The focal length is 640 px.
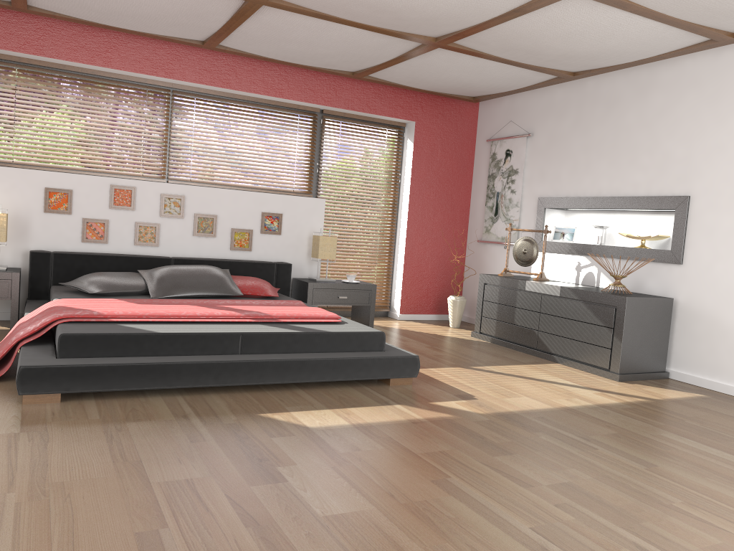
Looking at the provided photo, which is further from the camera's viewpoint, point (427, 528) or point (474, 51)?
point (474, 51)

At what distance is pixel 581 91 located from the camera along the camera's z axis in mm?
5693

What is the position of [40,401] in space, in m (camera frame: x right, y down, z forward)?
(-1.54, 0.59, 2.99)

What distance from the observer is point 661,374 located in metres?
4.72

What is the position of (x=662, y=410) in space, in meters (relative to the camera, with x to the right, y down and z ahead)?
(1.76, 0.81, 3.79)

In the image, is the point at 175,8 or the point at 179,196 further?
the point at 179,196

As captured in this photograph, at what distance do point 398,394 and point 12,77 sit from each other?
4081 millimetres

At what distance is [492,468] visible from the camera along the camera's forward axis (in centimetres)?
262

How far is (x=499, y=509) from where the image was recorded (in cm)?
222

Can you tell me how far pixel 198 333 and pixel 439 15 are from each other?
2.48m

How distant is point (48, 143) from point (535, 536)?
4.95 metres

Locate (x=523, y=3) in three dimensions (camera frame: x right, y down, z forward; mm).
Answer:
(950, -1650, 3856)

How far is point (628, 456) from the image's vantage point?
2.90m

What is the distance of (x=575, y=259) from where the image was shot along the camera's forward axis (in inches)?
224

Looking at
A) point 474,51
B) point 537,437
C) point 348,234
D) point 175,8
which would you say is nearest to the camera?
point 537,437

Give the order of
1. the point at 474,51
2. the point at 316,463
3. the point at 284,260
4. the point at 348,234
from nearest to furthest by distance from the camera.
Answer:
the point at 316,463 < the point at 474,51 < the point at 284,260 < the point at 348,234

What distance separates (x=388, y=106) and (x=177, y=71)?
2105 mm

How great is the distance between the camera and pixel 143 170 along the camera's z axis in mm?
5666

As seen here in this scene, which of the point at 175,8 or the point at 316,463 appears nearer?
the point at 316,463

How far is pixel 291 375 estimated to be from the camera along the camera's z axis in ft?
11.6

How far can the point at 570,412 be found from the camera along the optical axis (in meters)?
3.59

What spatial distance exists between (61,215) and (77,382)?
8.42ft

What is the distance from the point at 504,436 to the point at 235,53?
406 cm
